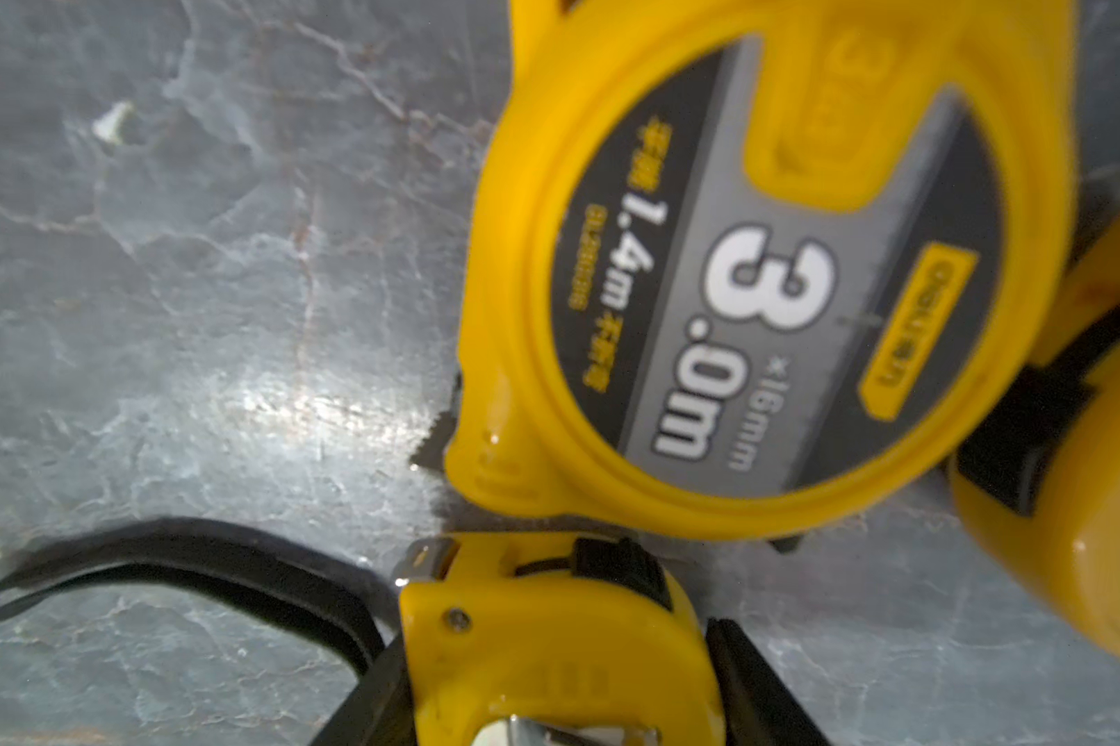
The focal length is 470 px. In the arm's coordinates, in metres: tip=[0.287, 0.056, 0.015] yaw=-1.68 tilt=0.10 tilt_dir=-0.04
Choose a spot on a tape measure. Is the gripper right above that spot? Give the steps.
Tape measure: pixel (768, 240)
Going straight down, the gripper lands at: (569, 661)
Offset right in the image ≈ 0.018 m
Offset up in the image ≈ 0.078 m
Image right, in the arm's axes = (cos(yaw), sin(yaw)) = (cos(-1.68), sin(-1.68)) = (-0.109, -0.994)
Image up, in the arm's axes = (-sin(yaw), cos(yaw)) = (0.994, -0.109)
Move = offset right × image right + offset up × image up = 0.018 × (-0.109, -0.994) + 0.078 × (0.994, -0.109) = (0.076, -0.026) m
Target = tip + move = (0.287, 0.056) + (0.076, -0.026) = (0.363, 0.030) m
Length of the move = √(0.076² + (-0.026)²) = 0.080 m
Lined up (within 0.02 m)? 0.080 ≥ 0.02, so no
